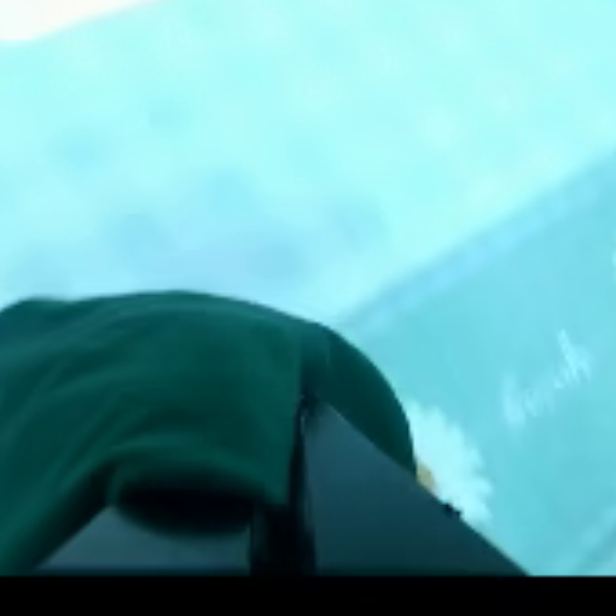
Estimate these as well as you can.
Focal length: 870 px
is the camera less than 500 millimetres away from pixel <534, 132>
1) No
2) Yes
1

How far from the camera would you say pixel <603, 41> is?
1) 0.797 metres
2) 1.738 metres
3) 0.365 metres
1

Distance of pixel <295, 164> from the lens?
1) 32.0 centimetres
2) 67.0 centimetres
2

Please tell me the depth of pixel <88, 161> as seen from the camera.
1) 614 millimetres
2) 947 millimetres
1

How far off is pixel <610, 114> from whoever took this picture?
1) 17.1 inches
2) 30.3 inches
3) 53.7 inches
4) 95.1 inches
2

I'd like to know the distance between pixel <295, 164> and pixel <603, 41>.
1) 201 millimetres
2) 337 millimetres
2

